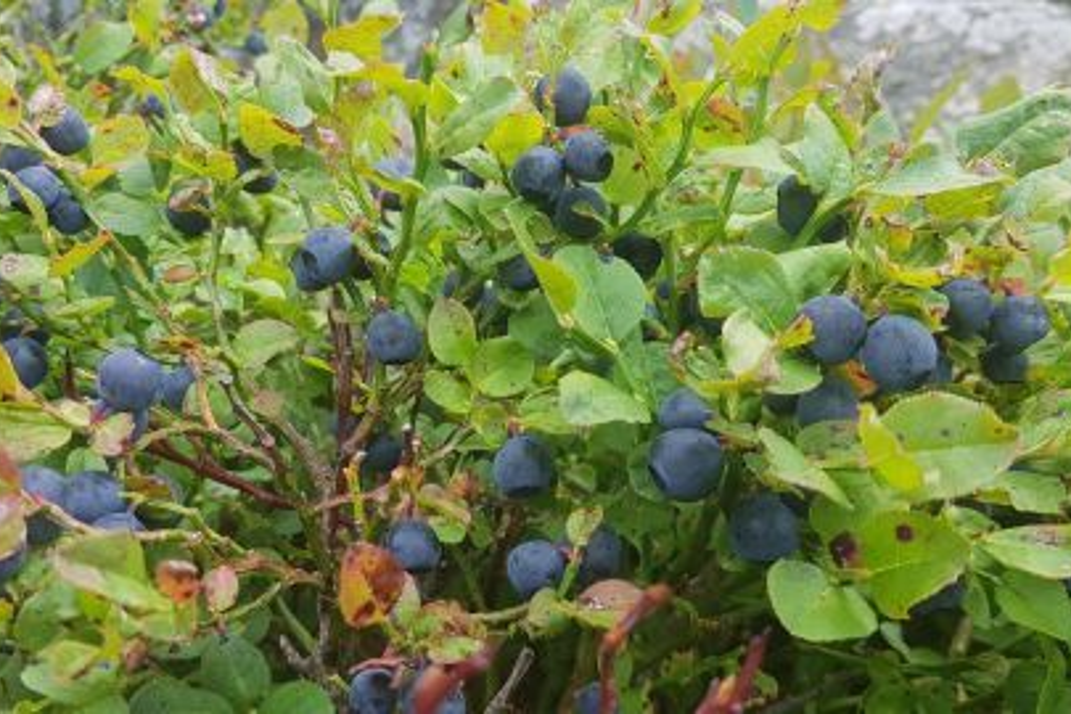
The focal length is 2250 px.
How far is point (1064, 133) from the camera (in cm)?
26.9
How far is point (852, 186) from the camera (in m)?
0.26
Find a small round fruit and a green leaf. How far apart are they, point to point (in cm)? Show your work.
Small round fruit: pixel (686, 464), depth: about 23.9 cm
Green leaf: pixel (953, 442), depth: about 23.0 cm
Gap across the image: about 2.7 cm
Depth gap = 23.9 - 23.0 = 0.9 cm
Straight-line distance = sqrt(gap across the image^2 + depth gap^2) = sqrt(2.7^2 + 0.9^2) = 2.8 cm
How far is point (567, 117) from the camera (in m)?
0.27
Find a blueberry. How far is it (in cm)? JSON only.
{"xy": [46, 493], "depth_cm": 23.6}
